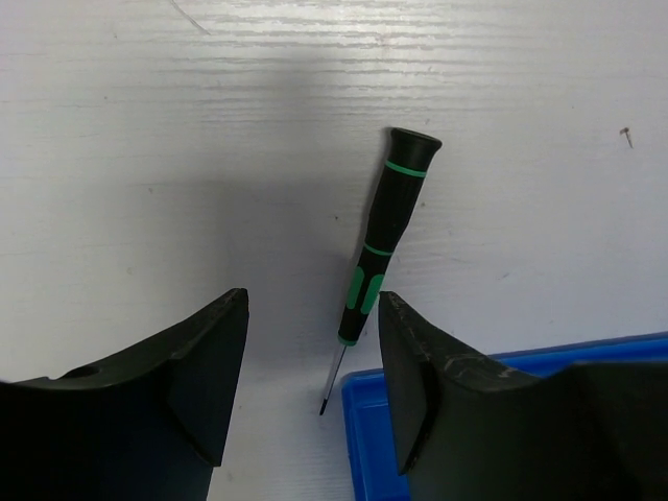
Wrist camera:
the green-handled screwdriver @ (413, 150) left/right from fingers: 37 millimeters right
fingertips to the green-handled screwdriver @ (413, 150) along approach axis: 43 millimeters
